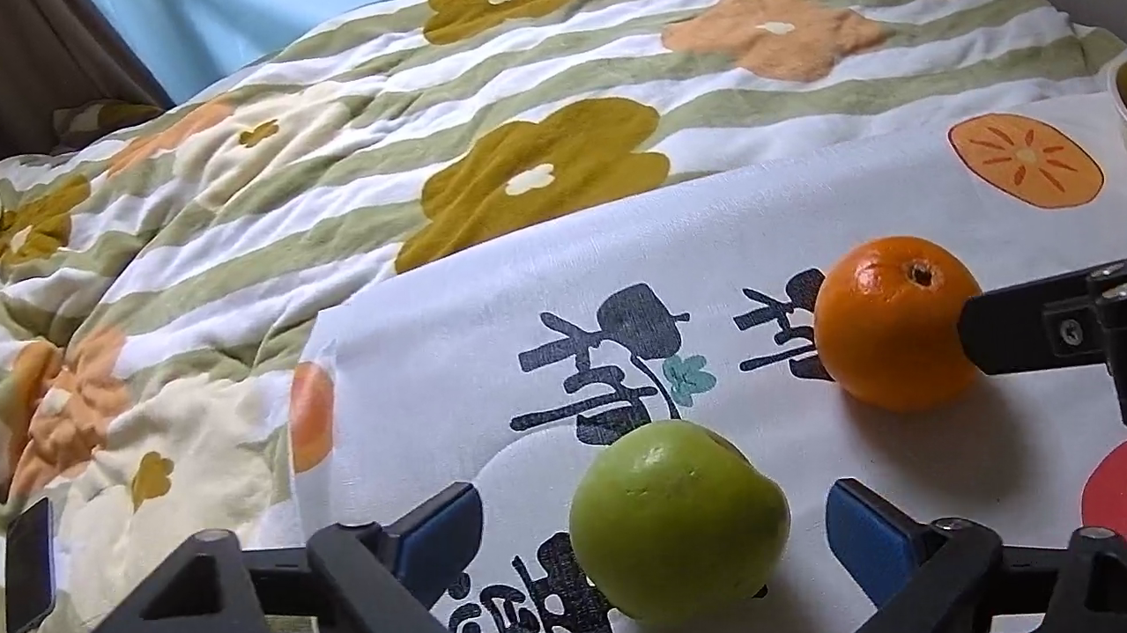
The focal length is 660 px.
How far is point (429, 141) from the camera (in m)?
0.709
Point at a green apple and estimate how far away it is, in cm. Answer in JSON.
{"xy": [677, 529], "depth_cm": 14.0}
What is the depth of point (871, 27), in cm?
77.6
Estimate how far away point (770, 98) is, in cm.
66.2
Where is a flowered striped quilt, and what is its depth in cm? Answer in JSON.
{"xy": [148, 278], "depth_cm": 62.2}
